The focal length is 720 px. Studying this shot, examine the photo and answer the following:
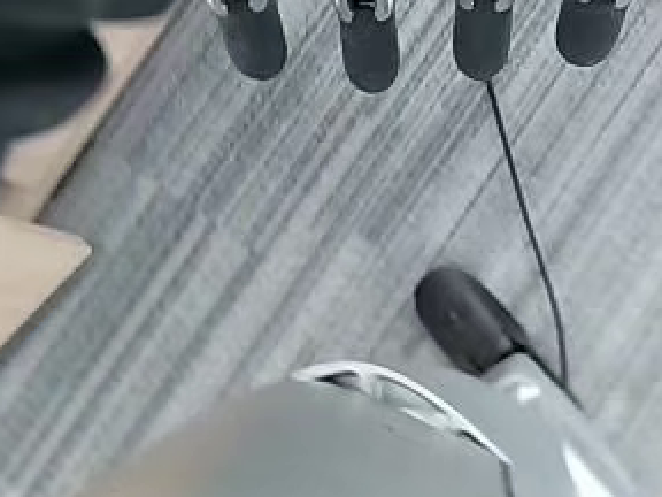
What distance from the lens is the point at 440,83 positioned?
2.207ft

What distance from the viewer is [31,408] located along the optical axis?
2.311ft

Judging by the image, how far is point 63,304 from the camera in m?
0.71

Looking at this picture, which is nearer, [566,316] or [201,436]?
[201,436]

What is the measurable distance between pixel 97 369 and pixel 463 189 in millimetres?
382

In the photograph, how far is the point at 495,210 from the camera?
65.3 centimetres

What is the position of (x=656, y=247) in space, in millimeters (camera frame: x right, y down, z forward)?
(282, -1, 626)

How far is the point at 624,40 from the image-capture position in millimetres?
646

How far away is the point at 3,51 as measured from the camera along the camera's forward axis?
0.08 metres

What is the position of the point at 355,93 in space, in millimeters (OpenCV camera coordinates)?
(22, -147, 686)

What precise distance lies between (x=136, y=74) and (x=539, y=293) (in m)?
0.44

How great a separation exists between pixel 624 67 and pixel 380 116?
0.730ft

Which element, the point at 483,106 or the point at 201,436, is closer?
the point at 201,436

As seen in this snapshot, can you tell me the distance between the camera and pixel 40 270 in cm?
68.3

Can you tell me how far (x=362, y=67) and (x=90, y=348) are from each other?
58.4 cm

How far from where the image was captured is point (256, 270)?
68.4 cm

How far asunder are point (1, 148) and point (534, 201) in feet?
1.99

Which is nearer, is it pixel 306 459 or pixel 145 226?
pixel 306 459

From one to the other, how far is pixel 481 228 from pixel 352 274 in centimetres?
12.4

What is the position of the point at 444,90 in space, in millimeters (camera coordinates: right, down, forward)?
(105, -146, 671)

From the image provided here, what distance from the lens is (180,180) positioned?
2.314 feet
